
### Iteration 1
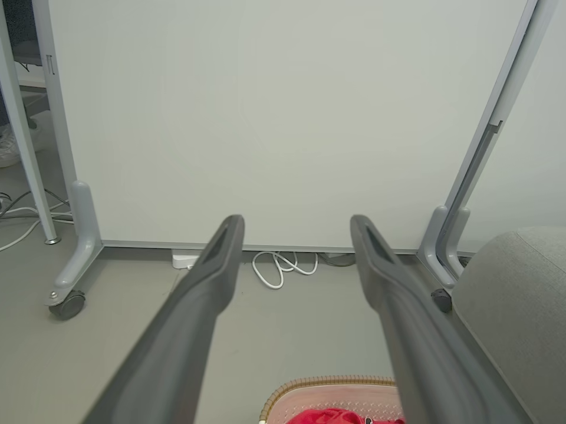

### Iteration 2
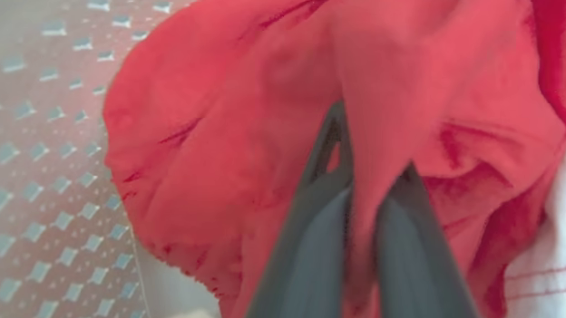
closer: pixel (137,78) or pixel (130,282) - Pixel (137,78).
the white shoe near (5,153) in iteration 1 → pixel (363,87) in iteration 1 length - 1.476 m.

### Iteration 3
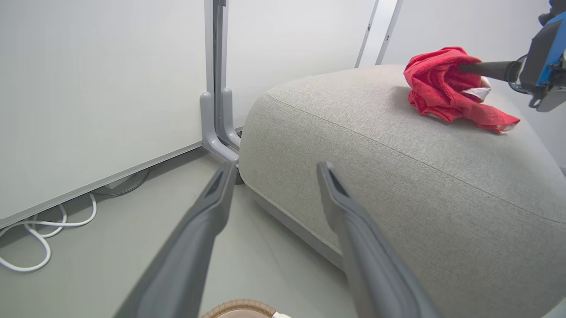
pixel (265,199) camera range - 0.503 m.
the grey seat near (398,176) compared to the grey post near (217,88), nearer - The grey seat.

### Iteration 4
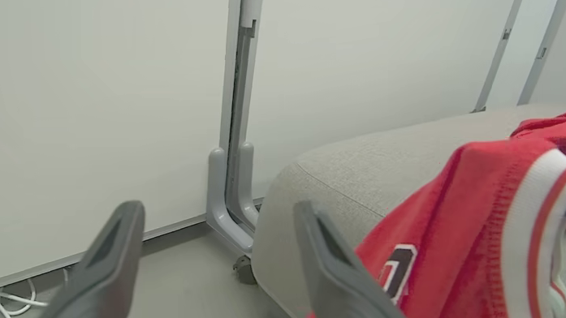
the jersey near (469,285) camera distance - 0.166 m.
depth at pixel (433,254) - 0.173 m.

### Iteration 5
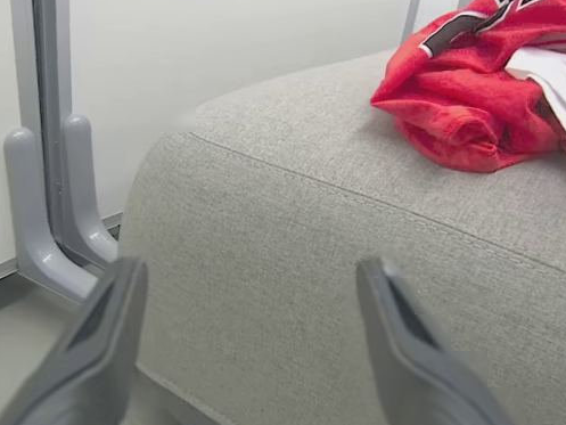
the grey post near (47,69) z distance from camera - 0.637 m.
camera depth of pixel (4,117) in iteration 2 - 0.135 m.
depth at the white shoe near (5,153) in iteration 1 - 1.239 m.
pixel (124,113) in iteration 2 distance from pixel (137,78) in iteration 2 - 0.015 m.
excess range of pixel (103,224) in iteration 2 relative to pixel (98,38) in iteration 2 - 0.062 m.
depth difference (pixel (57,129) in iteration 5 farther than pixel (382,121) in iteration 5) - 0.272 m.
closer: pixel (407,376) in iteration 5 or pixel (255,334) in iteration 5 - Pixel (407,376) in iteration 5.
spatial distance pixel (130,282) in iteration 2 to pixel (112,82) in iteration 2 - 0.095 m.
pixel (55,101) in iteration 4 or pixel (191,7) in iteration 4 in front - Pixel (55,101) in iteration 4.
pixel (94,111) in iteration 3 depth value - 0.439 m.
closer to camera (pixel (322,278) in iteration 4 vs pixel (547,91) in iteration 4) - Pixel (322,278) in iteration 4.
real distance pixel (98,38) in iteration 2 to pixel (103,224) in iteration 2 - 0.088 m.
